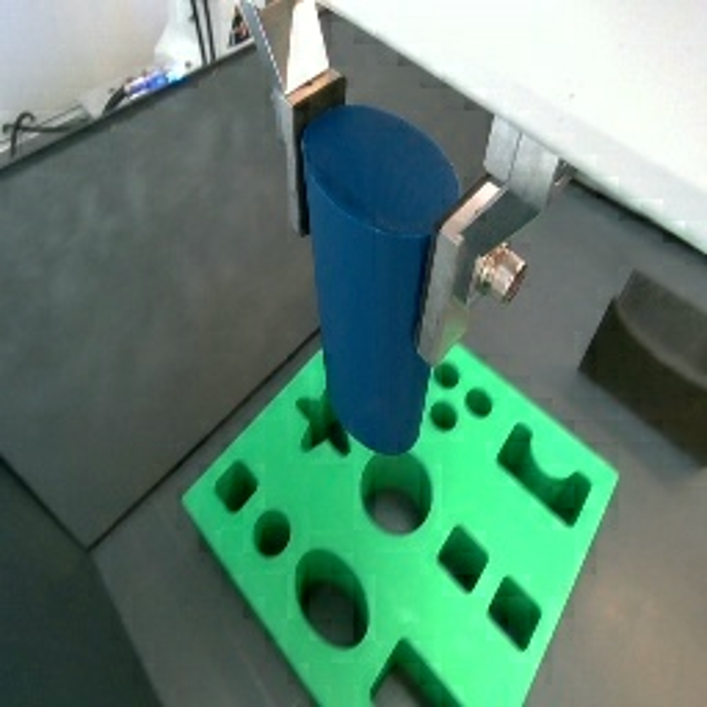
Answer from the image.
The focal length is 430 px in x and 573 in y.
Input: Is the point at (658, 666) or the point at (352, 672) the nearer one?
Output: the point at (352, 672)
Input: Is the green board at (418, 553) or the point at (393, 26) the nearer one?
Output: the point at (393, 26)
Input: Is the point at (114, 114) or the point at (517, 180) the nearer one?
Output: the point at (517, 180)
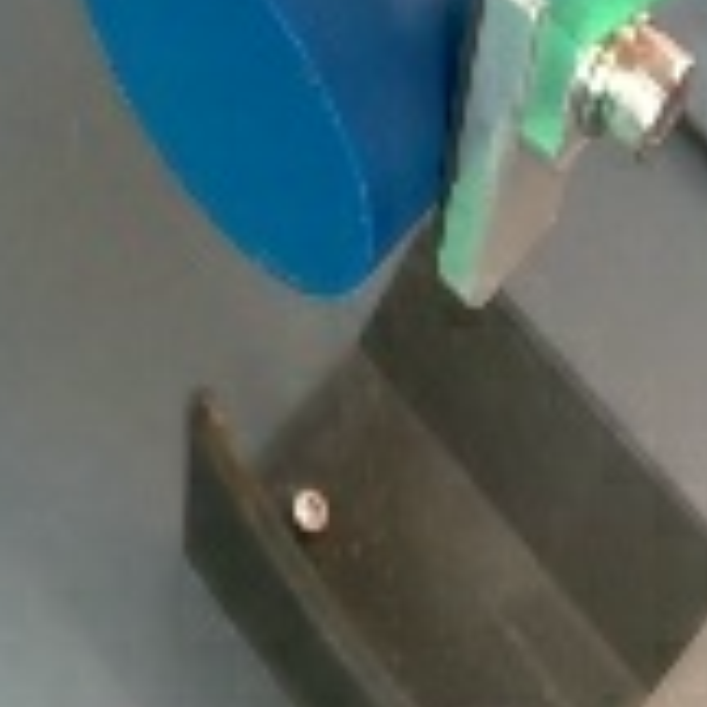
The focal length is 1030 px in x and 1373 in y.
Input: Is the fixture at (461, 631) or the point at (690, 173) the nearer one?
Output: the fixture at (461, 631)
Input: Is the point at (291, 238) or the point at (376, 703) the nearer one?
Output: the point at (291, 238)
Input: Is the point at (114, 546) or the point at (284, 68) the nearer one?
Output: the point at (284, 68)
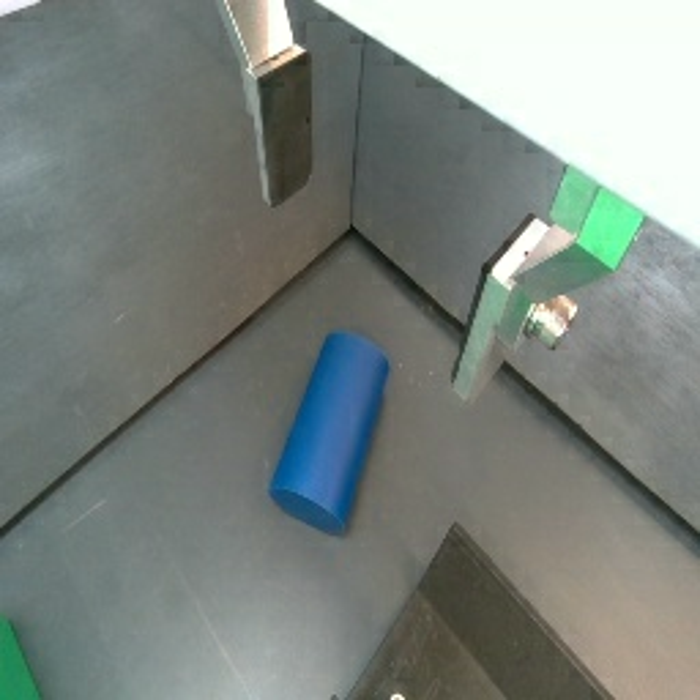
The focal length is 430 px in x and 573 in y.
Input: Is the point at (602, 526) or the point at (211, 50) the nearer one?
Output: the point at (602, 526)
